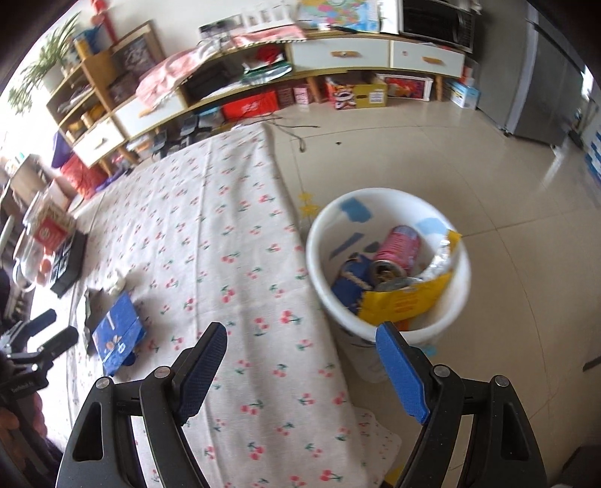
which one is more distant the white trash bin at 455,311 or the red can at 398,248
the red can
which one is more distant point 371,209 or the yellow bag at 406,300
point 371,209
which one is more distant point 317,417 or point 390,452
point 390,452
